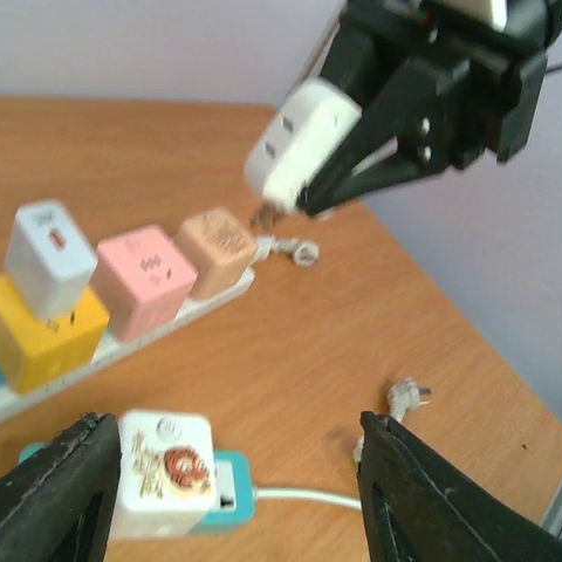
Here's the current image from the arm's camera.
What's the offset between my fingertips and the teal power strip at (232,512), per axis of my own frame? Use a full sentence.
Along the gripper's own axes, the teal power strip at (232,512) is offset from the fingertips by 0.5 cm to the left, 21.0 cm down and 14.0 cm forward.
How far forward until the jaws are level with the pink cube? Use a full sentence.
Measured along the approach axis, the fingertips are short of the pink cube by 22.6 cm.
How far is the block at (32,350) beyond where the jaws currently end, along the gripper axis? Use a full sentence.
Along the tool axis, the block at (32,350) sits beyond the tool tip by 14.9 cm.
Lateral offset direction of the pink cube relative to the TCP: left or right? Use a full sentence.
The lateral correction needed for the pink cube is to the left.
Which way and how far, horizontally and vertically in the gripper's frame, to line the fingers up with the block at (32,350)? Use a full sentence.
The sideways and vertical offset from the gripper's axis to the block at (32,350) is 12.2 cm to the left and 8.3 cm down.
